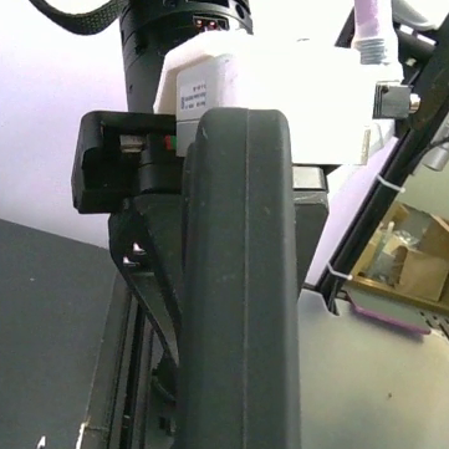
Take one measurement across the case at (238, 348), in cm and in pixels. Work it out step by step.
True size ≈ 1.6 cm
Edge pixels: (180, 348), (297, 348)
Size in pixels = 297 - 180 = 117 px
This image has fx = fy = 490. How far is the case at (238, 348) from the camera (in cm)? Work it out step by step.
Depth = focal length · true size / size in pixels = 490 · 1.6 / 117 = 6.7 cm
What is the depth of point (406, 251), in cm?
304.6
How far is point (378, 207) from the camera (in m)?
0.741
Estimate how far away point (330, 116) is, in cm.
11.6
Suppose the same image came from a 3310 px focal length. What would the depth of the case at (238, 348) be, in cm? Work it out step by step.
Depth = focal length · true size / size in pixels = 3310 · 1.6 / 117 = 45.3 cm
